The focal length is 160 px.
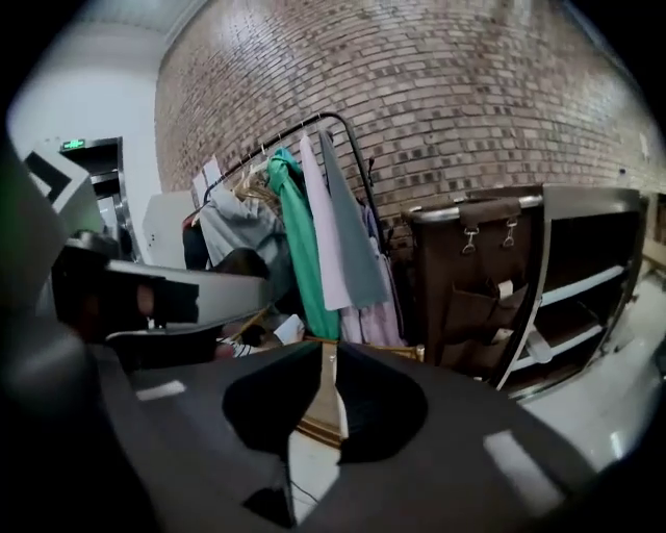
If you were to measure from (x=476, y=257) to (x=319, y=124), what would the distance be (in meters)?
0.922

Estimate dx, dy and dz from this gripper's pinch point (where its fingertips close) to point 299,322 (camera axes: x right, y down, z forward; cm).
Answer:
(-13.8, 18.7, 53.5)

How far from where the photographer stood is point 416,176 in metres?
0.647

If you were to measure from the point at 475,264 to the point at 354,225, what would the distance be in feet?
1.014

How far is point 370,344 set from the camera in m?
0.609

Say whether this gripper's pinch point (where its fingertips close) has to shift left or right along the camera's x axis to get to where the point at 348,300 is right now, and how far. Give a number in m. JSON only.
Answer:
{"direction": "right", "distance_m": 0.052}

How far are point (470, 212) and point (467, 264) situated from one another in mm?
127

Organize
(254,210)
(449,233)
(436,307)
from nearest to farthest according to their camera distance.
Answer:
(449,233)
(436,307)
(254,210)

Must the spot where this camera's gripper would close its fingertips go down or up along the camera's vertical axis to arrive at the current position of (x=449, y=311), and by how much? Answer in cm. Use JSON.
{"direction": "down", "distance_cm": 6.2}

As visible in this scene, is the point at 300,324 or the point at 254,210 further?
the point at 254,210

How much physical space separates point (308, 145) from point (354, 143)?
22.2 cm

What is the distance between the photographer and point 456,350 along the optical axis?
0.375m

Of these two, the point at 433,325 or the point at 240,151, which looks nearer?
the point at 433,325

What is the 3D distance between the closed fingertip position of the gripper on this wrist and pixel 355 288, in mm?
343

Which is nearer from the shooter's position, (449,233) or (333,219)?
(449,233)

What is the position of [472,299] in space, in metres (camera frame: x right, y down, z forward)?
(0.316, 0.075, 0.283)

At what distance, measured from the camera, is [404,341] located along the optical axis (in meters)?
0.543

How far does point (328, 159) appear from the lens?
1.161 ft

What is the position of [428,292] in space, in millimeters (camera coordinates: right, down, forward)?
(260, 71, 391)

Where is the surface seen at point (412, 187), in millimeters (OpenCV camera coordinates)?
(387, -382, 675)

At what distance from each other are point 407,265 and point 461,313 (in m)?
0.527

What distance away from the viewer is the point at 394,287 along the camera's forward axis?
58.6 centimetres

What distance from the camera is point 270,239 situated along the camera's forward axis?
0.895 meters

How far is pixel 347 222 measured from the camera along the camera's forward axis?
1.274 feet

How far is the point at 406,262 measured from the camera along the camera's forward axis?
2.703ft

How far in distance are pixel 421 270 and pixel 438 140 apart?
0.675 m

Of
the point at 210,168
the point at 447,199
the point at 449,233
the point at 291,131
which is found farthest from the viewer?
the point at 210,168
